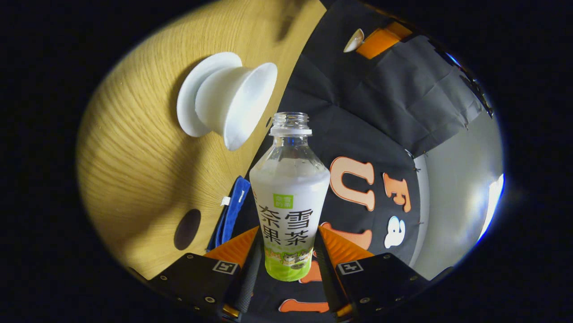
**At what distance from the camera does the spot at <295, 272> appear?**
roughly 111 mm

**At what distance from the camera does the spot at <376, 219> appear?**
roughly 623 mm

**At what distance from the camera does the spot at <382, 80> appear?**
roughly 615 mm

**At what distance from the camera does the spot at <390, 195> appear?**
roughly 741 mm

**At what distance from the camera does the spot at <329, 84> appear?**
roughly 730 mm

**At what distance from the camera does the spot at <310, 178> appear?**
roughly 83 mm

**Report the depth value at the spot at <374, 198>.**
roughly 685 mm

